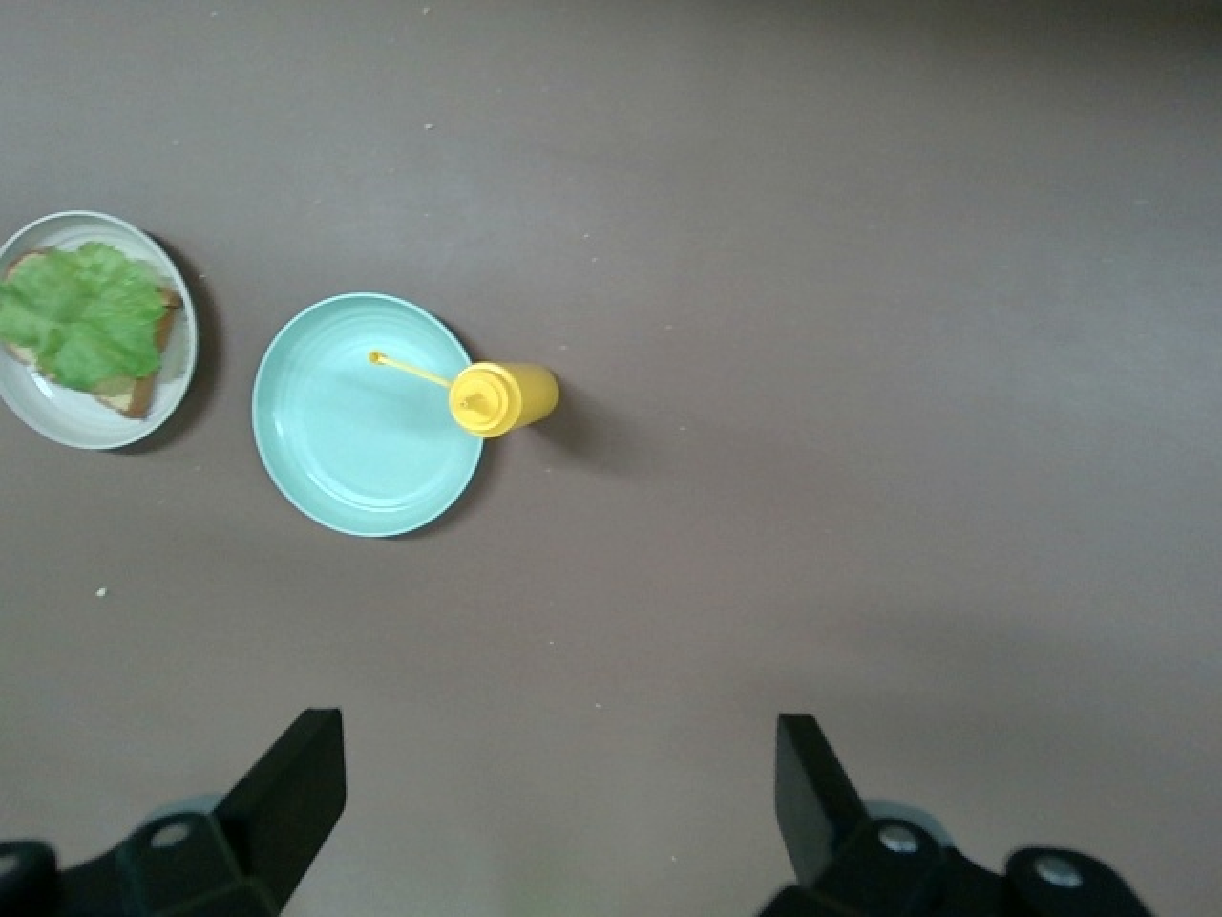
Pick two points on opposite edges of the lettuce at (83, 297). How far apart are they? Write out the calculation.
Actual span ≈ 12.4 cm
Edge pixels: (83, 245), (83, 390)
Span in pixels = 390 - 245 = 145 px
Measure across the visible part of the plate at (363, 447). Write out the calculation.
Actual span ≈ 19.9 cm
Edge pixels: (349, 295), (379, 536)
Span in pixels = √((379 - 349)² + (536 - 295)²) = 243 px
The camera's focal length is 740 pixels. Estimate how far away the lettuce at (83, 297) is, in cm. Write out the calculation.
Distance = focal length × actual span / span in pixels = 740 × 12.4 / 145 = 63.3 cm
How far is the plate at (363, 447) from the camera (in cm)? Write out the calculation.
Distance = focal length × actual span / span in pixels = 740 × 19.9 / 243 = 60.6 cm
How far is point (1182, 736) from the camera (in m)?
0.574
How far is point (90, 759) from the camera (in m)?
0.693
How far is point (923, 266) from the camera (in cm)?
55.8
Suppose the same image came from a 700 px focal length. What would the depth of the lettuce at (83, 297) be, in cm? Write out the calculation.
Distance = focal length × actual span / span in pixels = 700 × 12.4 / 145 = 59.9 cm
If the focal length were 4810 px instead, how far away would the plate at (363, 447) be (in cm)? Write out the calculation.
Distance = focal length × actual span / span in pixels = 4810 × 19.9 / 243 = 393.9 cm
